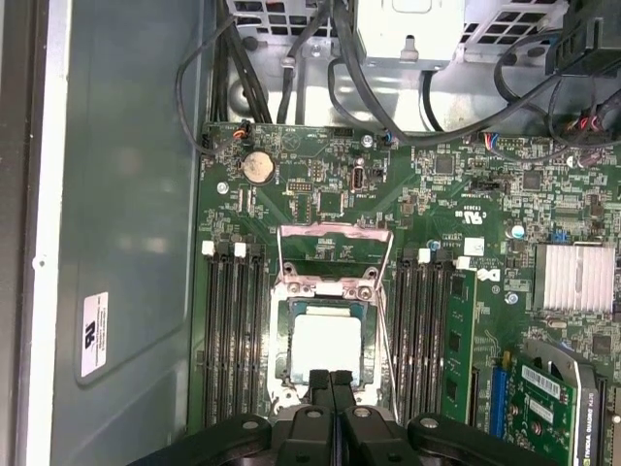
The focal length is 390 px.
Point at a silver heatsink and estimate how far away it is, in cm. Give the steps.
Position in the image: (574, 276)
Edge pixels: (536, 277), (613, 280)
Size in the image = √((613 − 536)² + (280 − 277)²) = 77 px
True size ≈ 5.0 cm
Distance from the camera = focal length × true size / size in the image = 390 × 5.0 / 77 = 25.3 cm
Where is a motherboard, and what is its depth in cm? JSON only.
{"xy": [444, 272], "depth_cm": 24.9}
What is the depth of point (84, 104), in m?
0.13
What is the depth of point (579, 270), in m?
0.24
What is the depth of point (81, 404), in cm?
14.3
